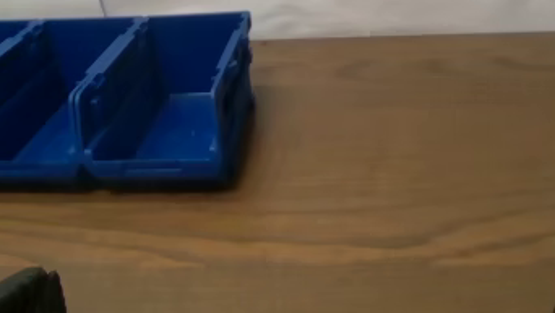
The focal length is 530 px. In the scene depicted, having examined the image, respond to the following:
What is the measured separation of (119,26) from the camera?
48.7 centimetres

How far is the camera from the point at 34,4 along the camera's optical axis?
61.7 cm

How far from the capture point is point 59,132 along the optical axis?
481mm

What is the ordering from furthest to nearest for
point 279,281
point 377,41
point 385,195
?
point 377,41 → point 385,195 → point 279,281

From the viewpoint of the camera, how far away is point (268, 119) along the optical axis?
0.474m

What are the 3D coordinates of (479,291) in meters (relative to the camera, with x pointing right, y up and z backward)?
(0.115, -0.076, -0.301)

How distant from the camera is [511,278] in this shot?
306mm

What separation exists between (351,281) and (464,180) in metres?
0.125

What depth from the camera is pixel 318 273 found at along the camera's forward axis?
0.324 metres

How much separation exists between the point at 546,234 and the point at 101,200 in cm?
30.6

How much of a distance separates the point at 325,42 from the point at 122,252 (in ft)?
1.138

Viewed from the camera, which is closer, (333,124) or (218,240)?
(218,240)

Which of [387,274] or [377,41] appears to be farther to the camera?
[377,41]

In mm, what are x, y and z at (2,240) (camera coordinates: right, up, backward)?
(-183, -56, -375)

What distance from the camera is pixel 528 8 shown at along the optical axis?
1.825 feet

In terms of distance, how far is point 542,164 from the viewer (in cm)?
38.6

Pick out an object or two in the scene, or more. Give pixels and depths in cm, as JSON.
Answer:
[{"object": "tray", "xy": [231, 80], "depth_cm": 39.9}]

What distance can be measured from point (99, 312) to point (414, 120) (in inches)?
11.10
